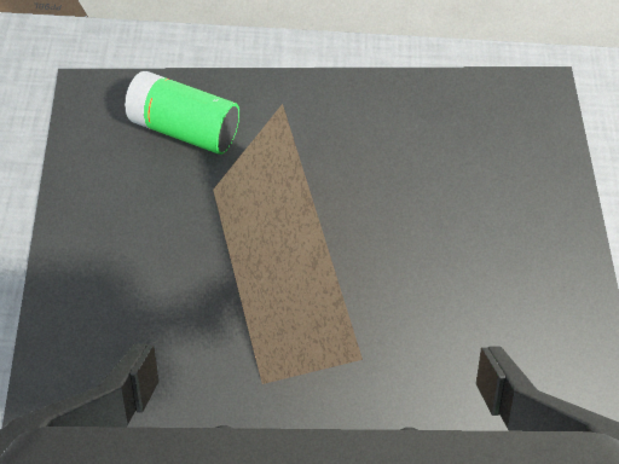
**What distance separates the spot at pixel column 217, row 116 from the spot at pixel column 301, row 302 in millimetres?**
123

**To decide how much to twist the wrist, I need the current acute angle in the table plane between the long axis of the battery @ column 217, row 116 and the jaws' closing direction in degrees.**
21

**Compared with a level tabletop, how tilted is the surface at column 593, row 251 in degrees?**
0

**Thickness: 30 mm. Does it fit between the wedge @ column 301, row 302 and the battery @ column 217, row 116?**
No.

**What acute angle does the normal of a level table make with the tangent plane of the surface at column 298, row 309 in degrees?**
32

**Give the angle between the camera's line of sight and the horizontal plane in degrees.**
74

